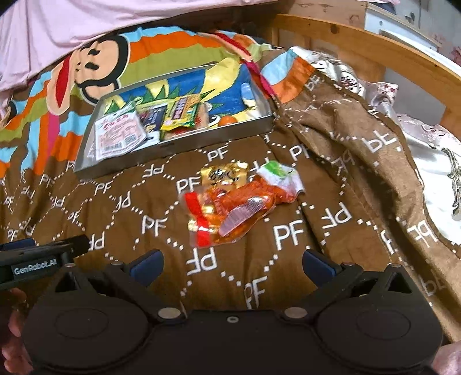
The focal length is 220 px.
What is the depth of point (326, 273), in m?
0.093
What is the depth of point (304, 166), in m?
0.250
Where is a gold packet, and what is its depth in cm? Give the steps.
Position in the image: (228, 177)
Edges: (201, 181), (247, 174)
Size in pixels = √((247 - 201)² + (181 - 174)²) = 47 px
Real size ≈ 5.8 cm
Depth = focal length · real size / size in pixels = 220 · 5.8 / 47 = 27.1 cm
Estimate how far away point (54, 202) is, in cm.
27.1
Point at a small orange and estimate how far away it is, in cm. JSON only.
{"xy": [226, 120], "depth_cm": 31.9}
